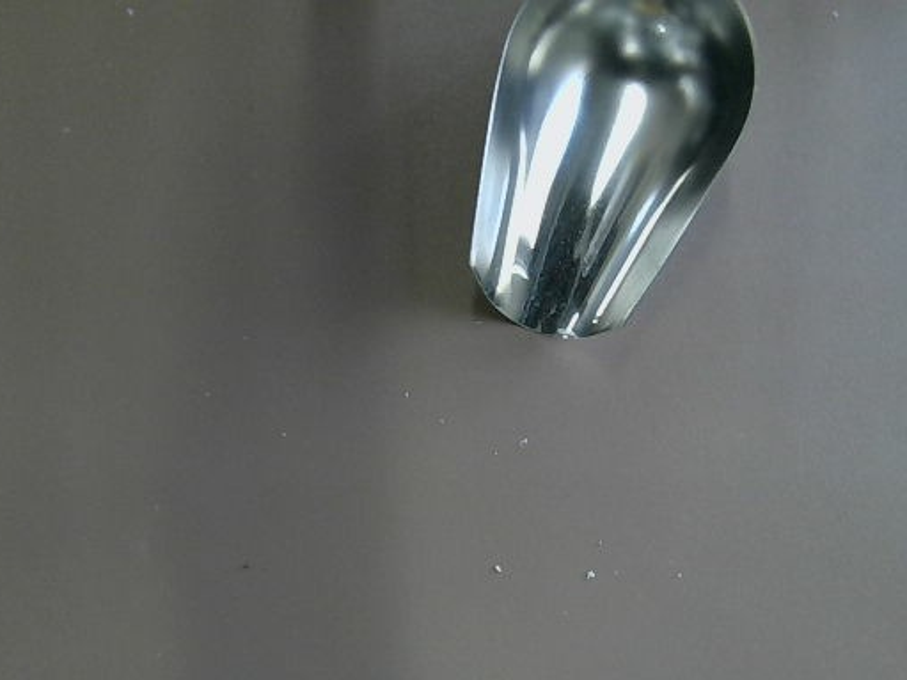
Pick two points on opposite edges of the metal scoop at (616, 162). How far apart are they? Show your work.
True size ≈ 9.1 cm
Endpoints: (486, 141), (712, 179)
Size in the image = √((712 - 486)² + (179 - 141)²) = 229 px
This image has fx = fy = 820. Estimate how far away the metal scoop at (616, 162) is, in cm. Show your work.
Distance from the camera = focal length · true size / size in the image = 820 · 9.1 / 229 = 32.6 cm
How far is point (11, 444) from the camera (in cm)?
34.5
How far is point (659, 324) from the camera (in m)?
0.352
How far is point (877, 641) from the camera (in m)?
0.354
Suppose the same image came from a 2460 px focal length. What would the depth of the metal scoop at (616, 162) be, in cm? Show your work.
Distance from the camera = focal length · true size / size in the image = 2460 · 9.1 / 229 = 97.8 cm
